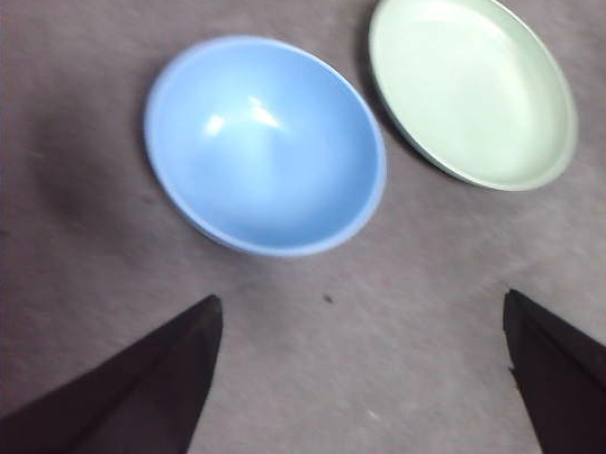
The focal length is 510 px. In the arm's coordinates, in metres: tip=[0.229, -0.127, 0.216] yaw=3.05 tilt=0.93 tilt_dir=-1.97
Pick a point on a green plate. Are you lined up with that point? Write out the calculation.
Green plate: pixel (475, 89)
Spot straight below the gripper: (234, 402)
Offset right in the picture ~ 0.179 m
Offset up in the picture ~ 0.267 m
Picture right, in the arm's axes = (cos(yaw), sin(yaw)) = (cos(3.05), sin(3.05)) = (-0.996, 0.091)
Picture up, in the arm's axes = (-sin(yaw), cos(yaw)) = (-0.091, -0.996)
Move = offset right * picture right + offset up * picture up = 0.179 * (-0.996, 0.091) + 0.267 * (-0.091, -0.996) = (-0.203, -0.250) m
Target = tip + move = (0.229, -0.127) + (-0.203, -0.250) = (0.026, -0.377) m
Distance to move = sqrt((-0.203)**2 + (-0.250)**2) = 0.322 m
Lined up (within 0.02 m)? 0.322 >= 0.02, so no
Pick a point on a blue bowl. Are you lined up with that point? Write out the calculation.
Blue bowl: pixel (264, 145)
Spot straight below the gripper: (234, 402)
Offset right in the picture ~ -0.003 m
Offset up in the picture ~ 0.158 m
Picture right, in the arm's axes = (cos(yaw), sin(yaw)) = (cos(3.05), sin(3.05)) = (-0.996, 0.091)
Picture up, in the arm's axes = (-sin(yaw), cos(yaw)) = (-0.091, -0.996)
Move = offset right * picture right + offset up * picture up = -0.003 * (-0.996, 0.091) + 0.158 * (-0.091, -0.996) = (-0.011, -0.158) m
Target = tip + move = (0.229, -0.127) + (-0.011, -0.158) = (0.218, -0.285) m
Distance to move = sqrt((-0.011)**2 + (-0.158)**2) = 0.158 m
Lined up (within 0.02 m)? 0.158 >= 0.02, so no
